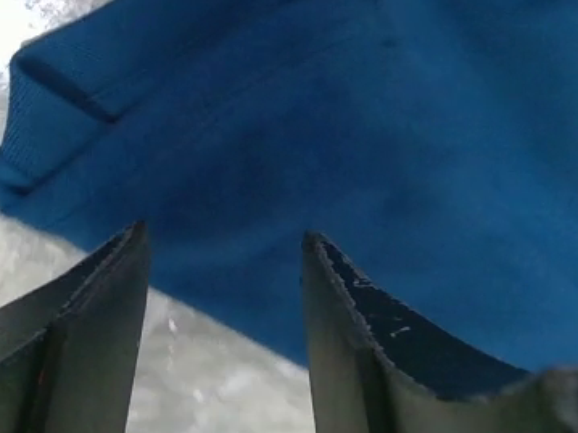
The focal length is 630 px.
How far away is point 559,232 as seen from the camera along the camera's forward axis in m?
0.190

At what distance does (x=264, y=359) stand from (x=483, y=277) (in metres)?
0.072

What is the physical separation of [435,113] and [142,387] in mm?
122

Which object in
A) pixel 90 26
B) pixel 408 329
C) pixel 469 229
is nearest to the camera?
pixel 408 329

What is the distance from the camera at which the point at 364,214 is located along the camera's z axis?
7.04 inches

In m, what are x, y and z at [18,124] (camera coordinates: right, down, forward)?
(-0.066, -0.022, 0.149)

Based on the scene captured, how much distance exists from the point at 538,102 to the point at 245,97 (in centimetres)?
7.6

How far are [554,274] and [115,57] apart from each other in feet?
0.473

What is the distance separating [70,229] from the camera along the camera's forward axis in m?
0.165

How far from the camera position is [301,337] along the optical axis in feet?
0.653

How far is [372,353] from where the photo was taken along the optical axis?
80 mm

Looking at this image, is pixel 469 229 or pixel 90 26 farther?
pixel 469 229

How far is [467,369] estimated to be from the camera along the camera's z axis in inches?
2.91

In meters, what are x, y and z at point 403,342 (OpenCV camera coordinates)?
(0.015, 0.016, 0.085)

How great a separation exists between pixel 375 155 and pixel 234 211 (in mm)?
41

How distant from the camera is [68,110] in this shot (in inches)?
5.88

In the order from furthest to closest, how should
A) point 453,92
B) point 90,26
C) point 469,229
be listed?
1. point 469,229
2. point 453,92
3. point 90,26

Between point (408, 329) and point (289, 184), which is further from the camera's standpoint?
point (289, 184)

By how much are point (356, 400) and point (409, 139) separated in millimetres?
104

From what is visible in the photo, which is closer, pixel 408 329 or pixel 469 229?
pixel 408 329

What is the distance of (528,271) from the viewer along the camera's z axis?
0.196m

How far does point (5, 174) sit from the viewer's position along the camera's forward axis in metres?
0.155

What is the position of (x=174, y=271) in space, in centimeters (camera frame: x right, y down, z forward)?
(-3.2, 1.5, 17.7)
